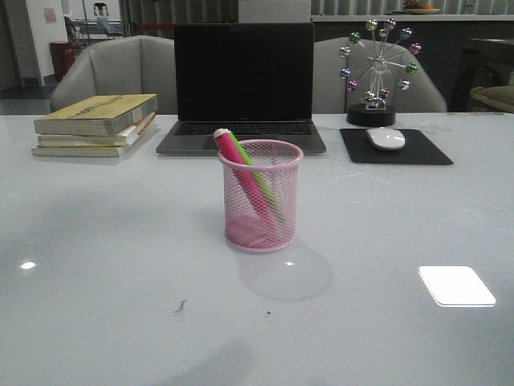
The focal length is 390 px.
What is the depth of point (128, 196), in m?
0.556
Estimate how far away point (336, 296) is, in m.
0.360
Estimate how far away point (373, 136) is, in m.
0.717
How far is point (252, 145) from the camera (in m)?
0.456
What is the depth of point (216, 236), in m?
0.459
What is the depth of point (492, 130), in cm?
84.9
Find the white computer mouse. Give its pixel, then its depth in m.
(385, 138), 0.705 m
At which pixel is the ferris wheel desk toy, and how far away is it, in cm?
(373, 110), 87.8 cm
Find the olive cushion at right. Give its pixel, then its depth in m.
(501, 96), 1.557 m
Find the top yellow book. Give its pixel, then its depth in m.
(105, 118), 0.680 m
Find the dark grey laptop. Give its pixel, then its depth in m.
(256, 80), 0.866 m
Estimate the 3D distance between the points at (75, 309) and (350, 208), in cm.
33.8
